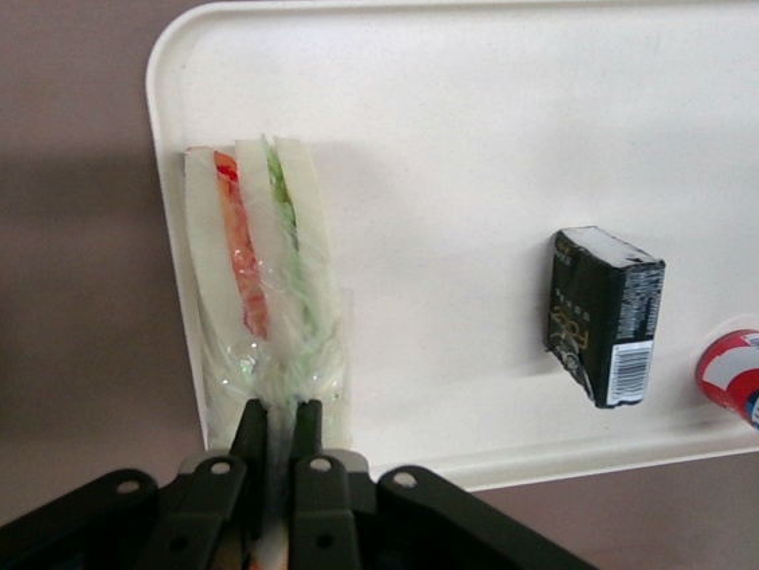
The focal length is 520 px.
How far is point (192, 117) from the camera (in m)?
0.23
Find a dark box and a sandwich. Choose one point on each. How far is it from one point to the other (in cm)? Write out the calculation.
Dark box: at (607, 315), depth ≈ 23.7 cm
Sandwich: at (265, 277), depth ≈ 18.9 cm
Gap across the image ≈ 15.0 cm
Depth gap = 23.7 - 18.9 = 4.8 cm
Straight-line distance = √(gap across the image² + depth gap²) = √(15.0² + 4.8²) = 15.7 cm
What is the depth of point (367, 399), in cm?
29.2
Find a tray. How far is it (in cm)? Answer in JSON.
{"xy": [504, 113], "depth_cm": 24.7}
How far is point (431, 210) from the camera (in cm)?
25.9
